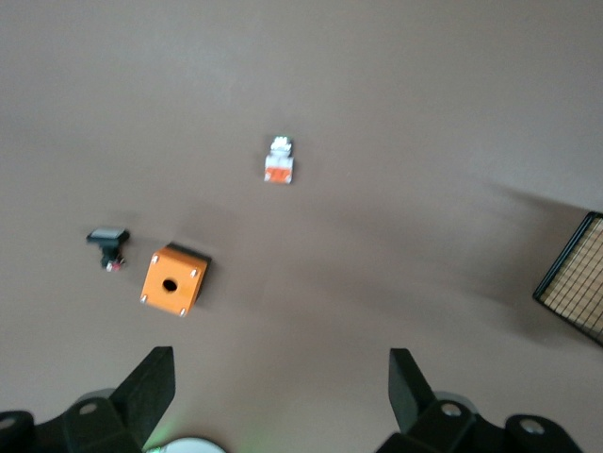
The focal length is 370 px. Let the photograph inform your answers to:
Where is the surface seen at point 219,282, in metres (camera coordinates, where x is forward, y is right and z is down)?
(0.585, -0.137, 0.083)

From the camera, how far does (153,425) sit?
131 mm

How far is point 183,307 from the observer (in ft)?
1.730

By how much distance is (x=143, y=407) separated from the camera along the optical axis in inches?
4.85

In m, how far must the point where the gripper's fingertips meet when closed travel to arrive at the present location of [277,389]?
0.512

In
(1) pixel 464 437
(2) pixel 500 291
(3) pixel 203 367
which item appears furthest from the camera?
(3) pixel 203 367

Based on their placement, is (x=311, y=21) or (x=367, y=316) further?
(x=367, y=316)

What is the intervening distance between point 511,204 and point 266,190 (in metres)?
0.369

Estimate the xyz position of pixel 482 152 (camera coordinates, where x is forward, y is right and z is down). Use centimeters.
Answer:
(52.8, 25.9, -11.3)

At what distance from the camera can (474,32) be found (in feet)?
1.608

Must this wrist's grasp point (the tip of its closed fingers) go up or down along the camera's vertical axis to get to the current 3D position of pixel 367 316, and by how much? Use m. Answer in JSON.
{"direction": "down", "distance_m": 0.077}

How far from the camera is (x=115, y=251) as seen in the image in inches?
21.86

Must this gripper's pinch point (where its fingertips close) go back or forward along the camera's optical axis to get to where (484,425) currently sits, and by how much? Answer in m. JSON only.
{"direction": "back", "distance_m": 0.058}

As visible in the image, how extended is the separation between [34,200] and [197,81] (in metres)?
0.315

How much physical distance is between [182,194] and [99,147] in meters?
0.138

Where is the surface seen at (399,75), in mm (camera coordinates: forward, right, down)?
(506, 131, -215)

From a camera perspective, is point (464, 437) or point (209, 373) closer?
point (464, 437)

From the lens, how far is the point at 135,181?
0.548m

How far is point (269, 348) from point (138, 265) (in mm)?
253

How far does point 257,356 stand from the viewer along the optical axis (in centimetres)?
61.5

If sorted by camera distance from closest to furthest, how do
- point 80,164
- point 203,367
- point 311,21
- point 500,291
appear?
1. point 311,21
2. point 80,164
3. point 500,291
4. point 203,367

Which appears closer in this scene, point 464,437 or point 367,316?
point 464,437

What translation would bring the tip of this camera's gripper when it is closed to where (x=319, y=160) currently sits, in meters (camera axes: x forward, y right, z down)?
(0.372, 0.033, -0.164)

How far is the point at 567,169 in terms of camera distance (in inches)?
20.91

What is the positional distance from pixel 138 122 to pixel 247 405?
49.6cm

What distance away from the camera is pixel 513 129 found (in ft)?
1.705

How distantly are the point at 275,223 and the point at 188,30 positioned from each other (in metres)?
0.293
